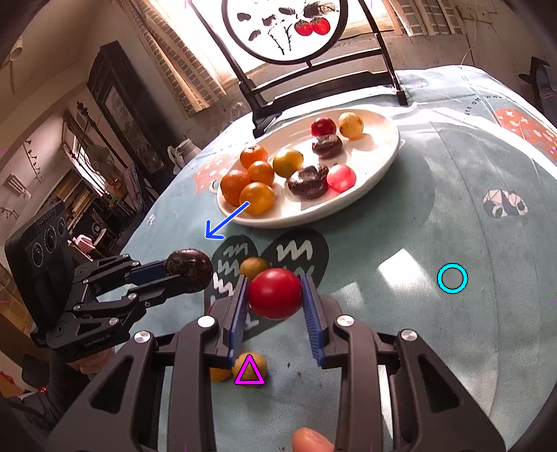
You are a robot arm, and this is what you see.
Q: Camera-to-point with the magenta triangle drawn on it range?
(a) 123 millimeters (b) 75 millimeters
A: (a) 123 millimeters
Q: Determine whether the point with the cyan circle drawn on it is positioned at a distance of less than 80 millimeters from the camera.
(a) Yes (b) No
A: (b) No
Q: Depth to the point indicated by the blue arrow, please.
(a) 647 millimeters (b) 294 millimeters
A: (b) 294 millimeters
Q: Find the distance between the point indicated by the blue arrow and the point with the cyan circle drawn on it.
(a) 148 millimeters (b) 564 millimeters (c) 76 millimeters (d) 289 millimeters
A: (d) 289 millimeters
